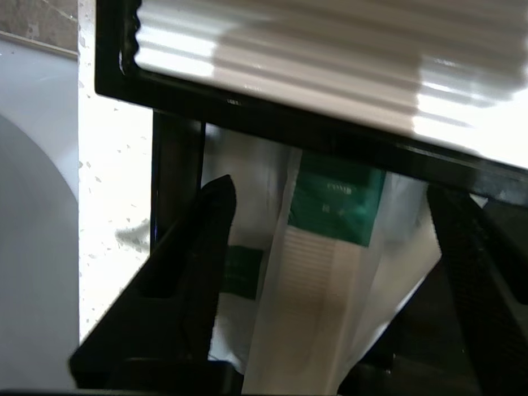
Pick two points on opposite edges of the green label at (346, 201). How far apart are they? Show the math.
Actual size ~ 2.7 cm
Edges: (295, 189), (377, 209)
Size in the image = sqrt((377 - 295)**2 + (209 - 189)**2) = 84 px
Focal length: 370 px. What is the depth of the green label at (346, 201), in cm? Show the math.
Depth = focal length * actual size / size in the image = 370 * 2.7 / 84 = 11.9 cm
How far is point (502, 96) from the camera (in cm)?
8.3
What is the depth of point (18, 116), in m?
0.439
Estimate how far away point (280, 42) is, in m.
0.085
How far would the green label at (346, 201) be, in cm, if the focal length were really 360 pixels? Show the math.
Depth = focal length * actual size / size in the image = 360 * 2.7 / 84 = 11.6 cm
